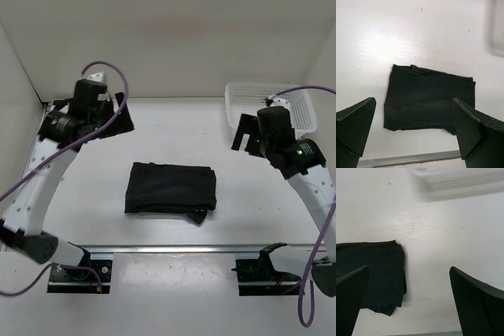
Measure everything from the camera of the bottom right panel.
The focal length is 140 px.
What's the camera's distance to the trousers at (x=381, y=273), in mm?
394 millimeters.
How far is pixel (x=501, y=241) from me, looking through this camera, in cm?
About 39.5 centimeters.
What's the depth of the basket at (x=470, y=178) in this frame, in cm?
Somewhere near 40.8 centimeters.
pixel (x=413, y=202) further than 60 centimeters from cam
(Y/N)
N
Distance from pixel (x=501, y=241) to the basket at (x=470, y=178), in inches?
Around 8.0 inches, point to point.
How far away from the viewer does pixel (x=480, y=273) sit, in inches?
15.7 inches, roughly.
